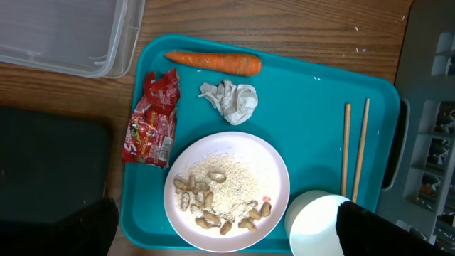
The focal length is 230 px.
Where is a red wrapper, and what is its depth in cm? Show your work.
Location: (151, 128)
Edges: (145, 163), (159, 79)
Size in the image = √((159 − 145)² + (163 − 79)²) = 85 px
True size ≈ 11.2 cm
Distance from the camera = focal length × true size ÷ size in the image = 230 × 11.2 ÷ 85 = 30.3 cm
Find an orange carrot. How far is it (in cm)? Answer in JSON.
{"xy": [212, 62], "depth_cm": 30.4}
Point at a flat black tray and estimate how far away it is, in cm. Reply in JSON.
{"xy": [49, 163], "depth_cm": 29.7}
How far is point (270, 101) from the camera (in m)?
0.35
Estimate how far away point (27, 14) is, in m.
0.28
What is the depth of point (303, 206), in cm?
34.5
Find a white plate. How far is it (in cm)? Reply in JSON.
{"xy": [227, 191], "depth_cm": 33.9}
